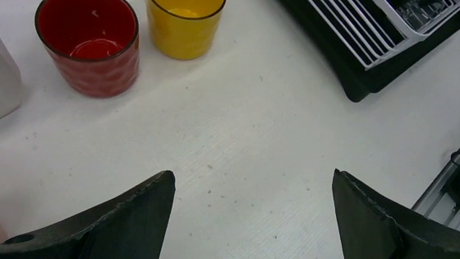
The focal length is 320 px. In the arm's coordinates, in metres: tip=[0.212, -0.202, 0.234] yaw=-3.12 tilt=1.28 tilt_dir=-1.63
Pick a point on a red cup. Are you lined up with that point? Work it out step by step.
Red cup: pixel (86, 25)
Where the gripper would land if lowered straight down: (199, 244)
Error right in the picture ≈ -0.146 m
Error up in the picture ≈ 0.216 m
Picture right, in the arm's axes = (cos(yaw), sin(yaw)) = (cos(-3.12), sin(-3.12)) = (-1.000, -0.022)
Picture up, in the arm's axes = (-sin(yaw), cos(yaw)) = (0.022, -1.000)
Move = error right × picture right + error up × picture up = -0.146 × (-1.000, -0.022) + 0.216 × (0.022, -1.000) = (0.151, -0.213) m
Goal = tip + move = (0.212, -0.202) + (0.151, -0.213) = (0.363, -0.415) m
Distance to move = √(0.151² + (-0.213)²) = 0.261 m
Lined up (within 0.02 m)? 0.261 ≥ 0.02, so no
